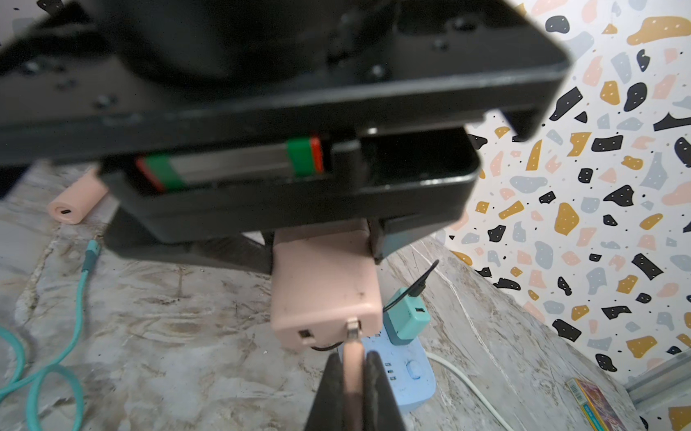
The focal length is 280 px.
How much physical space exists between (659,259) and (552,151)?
0.271 m

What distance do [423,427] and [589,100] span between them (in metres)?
0.566

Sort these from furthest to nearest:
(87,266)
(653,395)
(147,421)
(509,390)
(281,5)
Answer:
(653,395) > (509,390) > (87,266) > (147,421) > (281,5)

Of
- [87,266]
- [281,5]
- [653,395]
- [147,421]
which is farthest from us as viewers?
[653,395]

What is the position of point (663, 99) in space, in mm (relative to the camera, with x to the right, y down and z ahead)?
(529, -180, 436)

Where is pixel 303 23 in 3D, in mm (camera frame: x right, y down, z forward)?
(-6, -24, 37)

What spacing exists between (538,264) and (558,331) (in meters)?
0.157

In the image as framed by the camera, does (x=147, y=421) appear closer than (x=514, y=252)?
Yes

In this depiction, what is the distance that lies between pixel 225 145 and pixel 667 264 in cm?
77.3

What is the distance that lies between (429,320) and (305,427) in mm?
245

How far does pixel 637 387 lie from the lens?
559 millimetres

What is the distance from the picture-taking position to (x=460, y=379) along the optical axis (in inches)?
13.82

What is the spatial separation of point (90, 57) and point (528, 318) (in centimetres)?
69.6

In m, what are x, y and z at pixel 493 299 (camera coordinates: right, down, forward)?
(0.297, 0.156, 0.545)

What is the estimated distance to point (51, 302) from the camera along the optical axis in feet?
0.708

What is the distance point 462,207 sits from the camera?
0.200 feet

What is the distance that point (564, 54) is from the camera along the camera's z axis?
0.135 feet

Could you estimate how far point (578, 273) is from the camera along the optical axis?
55.9cm

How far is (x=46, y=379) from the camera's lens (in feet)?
0.611

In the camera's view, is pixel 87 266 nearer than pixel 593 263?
Yes

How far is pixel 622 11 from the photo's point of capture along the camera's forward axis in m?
0.426

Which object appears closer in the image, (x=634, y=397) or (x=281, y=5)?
(x=281, y=5)

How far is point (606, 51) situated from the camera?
0.447 meters
